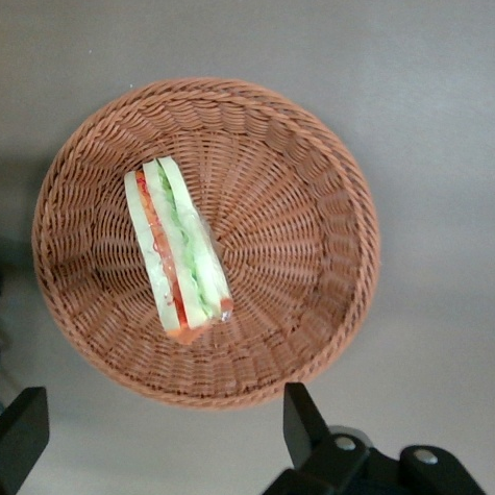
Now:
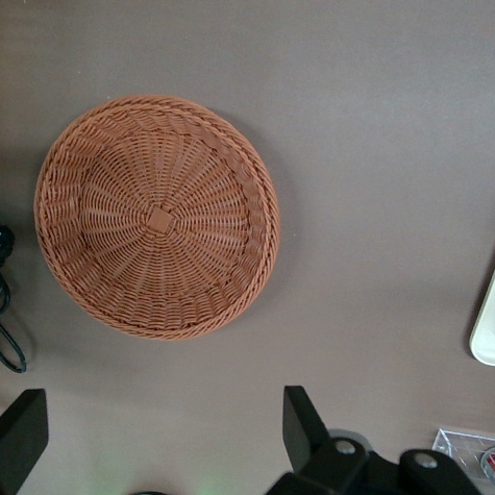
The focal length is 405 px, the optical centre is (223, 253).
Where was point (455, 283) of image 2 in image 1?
out of view
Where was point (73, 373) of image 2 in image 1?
[85, 446]
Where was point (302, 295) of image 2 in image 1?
[388, 339]
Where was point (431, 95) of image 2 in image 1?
out of view
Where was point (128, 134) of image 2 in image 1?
[161, 136]
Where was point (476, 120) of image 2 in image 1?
out of view
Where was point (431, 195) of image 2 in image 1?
out of view
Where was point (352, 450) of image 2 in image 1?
on the gripper
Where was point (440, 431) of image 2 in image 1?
out of view
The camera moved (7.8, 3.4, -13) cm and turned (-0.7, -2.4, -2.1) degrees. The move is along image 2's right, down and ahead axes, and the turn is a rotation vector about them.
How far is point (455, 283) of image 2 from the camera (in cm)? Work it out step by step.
Match in image 1: out of view, so can't triangulate
Depth by eye ≈ 51.2 cm
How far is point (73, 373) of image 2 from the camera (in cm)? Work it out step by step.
Match in image 1: (85, 446)
Lens distortion: small
With the camera's turn undone = (85, 446) rotated by (0.7, 2.4, 2.1) degrees = (98, 433)
Disparity in y = 433 - 373 = 60 px
Pixels from centre = 433 - 253 = 180 px
Depth = (focal length * move down - pixels from centre * move ahead) / disparity = (405 * 3.4 - 180 * (-13)) / 60 = (1377 - (-2340)) / 60 = 3717 / 60 = 62.0 cm
